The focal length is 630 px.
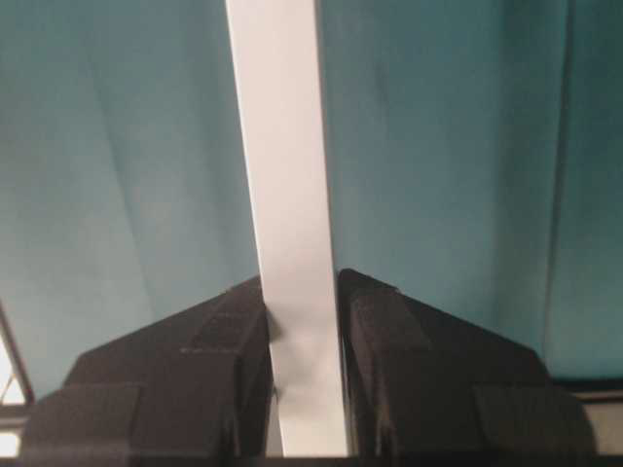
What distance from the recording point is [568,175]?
459 mm

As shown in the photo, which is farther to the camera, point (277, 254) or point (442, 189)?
point (442, 189)

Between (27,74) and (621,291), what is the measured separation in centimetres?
48.0

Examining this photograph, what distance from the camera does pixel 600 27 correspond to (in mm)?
415

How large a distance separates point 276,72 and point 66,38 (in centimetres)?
39.5

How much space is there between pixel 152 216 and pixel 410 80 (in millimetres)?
224

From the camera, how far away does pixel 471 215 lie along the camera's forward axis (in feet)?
1.57

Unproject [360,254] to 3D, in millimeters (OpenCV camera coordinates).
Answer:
(42, 9, 501)

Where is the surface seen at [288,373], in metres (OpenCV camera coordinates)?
(-0.004, 0.027, 0.131)

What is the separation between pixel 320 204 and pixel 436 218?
1.240ft

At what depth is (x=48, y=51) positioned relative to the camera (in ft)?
1.49

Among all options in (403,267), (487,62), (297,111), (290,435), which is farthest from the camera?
(403,267)

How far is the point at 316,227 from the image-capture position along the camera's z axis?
11.8cm

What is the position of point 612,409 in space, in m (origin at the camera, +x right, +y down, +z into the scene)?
(0.260, 0.142, 0.538)

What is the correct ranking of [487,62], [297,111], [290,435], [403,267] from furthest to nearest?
[403,267] > [487,62] > [290,435] > [297,111]

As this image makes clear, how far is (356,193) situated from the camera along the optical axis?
47.9 cm

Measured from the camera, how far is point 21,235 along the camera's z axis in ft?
1.71

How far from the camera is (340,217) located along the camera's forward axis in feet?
1.60

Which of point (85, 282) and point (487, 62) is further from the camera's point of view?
point (85, 282)

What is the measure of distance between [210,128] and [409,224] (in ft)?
0.55

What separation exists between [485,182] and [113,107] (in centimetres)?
28.0

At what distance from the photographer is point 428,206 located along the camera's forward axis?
1.571ft

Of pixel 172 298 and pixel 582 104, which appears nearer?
pixel 582 104
